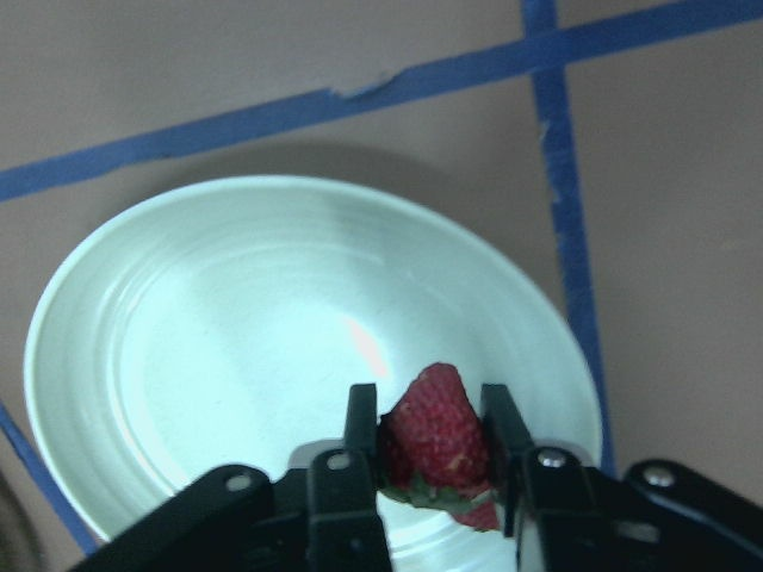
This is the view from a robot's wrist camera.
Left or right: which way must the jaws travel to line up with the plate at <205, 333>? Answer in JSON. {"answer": "left"}
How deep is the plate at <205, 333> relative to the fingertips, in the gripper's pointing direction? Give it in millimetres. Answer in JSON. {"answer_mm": 41}
